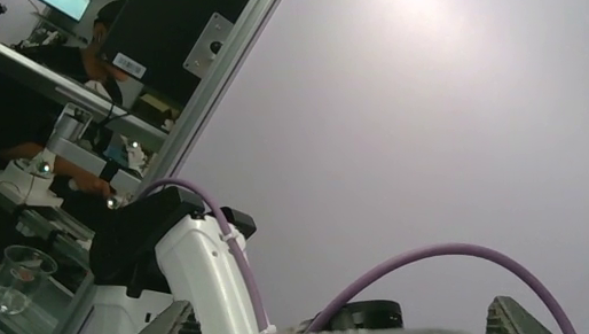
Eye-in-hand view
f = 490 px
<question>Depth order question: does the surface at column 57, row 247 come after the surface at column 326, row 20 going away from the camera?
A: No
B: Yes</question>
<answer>B</answer>
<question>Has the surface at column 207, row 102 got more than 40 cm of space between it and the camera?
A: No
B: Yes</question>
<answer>B</answer>
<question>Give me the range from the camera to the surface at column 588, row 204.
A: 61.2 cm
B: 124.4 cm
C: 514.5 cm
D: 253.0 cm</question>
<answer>A</answer>
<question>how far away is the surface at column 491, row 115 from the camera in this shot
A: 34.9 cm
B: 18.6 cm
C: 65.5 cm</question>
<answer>C</answer>
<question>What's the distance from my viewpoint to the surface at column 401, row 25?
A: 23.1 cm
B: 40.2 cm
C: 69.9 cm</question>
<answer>C</answer>
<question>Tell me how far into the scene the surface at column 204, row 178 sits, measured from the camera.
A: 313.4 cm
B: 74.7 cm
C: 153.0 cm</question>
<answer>B</answer>
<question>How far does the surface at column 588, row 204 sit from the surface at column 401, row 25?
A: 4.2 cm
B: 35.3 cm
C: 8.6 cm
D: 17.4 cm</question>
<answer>B</answer>
